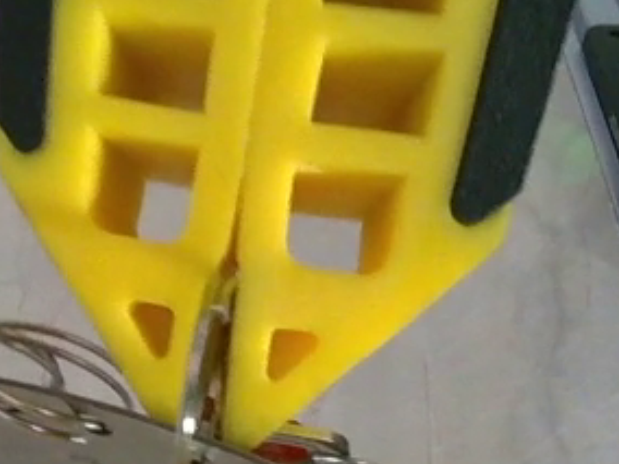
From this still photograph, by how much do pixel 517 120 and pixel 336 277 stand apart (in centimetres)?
2.1

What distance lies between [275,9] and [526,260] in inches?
12.98

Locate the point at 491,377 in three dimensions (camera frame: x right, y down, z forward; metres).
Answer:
(0.069, 0.057, 0.345)

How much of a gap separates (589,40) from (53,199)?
466mm

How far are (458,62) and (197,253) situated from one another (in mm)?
29

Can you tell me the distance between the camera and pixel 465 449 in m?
0.321

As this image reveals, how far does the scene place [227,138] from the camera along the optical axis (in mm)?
80

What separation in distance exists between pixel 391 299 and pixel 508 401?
0.268 m

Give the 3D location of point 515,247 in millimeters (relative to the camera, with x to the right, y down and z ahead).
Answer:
(88, 7, 396)

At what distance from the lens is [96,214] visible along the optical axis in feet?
0.274

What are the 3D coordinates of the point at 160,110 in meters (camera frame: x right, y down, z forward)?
(-0.014, -0.011, 0.079)

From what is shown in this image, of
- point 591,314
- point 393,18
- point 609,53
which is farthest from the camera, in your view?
point 609,53

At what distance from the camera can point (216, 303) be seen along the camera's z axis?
8.5cm

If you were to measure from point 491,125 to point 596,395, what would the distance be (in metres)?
0.288

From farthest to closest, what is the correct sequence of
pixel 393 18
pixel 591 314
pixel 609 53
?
1. pixel 609 53
2. pixel 591 314
3. pixel 393 18

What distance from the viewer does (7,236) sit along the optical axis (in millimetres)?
379

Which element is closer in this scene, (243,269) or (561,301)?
(243,269)

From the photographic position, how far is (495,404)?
1.103 ft

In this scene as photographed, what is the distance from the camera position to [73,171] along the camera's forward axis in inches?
3.19

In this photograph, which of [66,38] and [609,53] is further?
[609,53]

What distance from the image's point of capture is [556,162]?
44.0 cm

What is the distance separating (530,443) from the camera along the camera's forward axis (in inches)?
12.79

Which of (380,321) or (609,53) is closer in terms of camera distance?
(380,321)
